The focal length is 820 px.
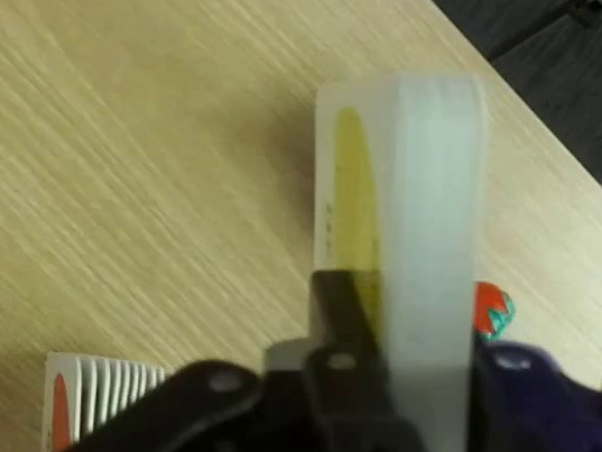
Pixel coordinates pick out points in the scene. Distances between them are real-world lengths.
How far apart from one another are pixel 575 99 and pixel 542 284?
1.119 m

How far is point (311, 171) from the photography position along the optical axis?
15.60 inches

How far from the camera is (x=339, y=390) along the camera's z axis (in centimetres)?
11.9

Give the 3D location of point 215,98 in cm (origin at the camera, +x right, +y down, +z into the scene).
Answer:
(-4.0, -6.0, 38.2)

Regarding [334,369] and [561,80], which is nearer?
[334,369]

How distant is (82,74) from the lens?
1.174 ft

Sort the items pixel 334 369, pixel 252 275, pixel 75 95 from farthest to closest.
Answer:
pixel 252 275
pixel 75 95
pixel 334 369

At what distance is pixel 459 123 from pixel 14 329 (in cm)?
26.1

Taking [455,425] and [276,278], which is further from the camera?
[276,278]

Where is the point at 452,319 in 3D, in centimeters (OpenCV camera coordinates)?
(2.3, 1.4, 12.9)

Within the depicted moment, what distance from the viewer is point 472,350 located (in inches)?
5.27

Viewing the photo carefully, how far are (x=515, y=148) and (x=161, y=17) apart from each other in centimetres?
19.8

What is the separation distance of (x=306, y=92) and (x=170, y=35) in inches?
2.80

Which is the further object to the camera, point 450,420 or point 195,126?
point 195,126

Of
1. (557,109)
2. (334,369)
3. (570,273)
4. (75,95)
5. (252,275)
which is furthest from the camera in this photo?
(557,109)

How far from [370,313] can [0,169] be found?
0.244 m

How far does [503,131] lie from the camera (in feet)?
1.457

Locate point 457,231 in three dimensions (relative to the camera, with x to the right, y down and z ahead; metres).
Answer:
(0.023, 0.001, 0.127)

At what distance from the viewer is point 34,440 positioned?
13.06 inches

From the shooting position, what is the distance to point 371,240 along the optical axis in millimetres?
141

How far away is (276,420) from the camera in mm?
121

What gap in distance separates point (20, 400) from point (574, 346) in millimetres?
283

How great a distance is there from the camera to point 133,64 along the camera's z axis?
0.368 metres
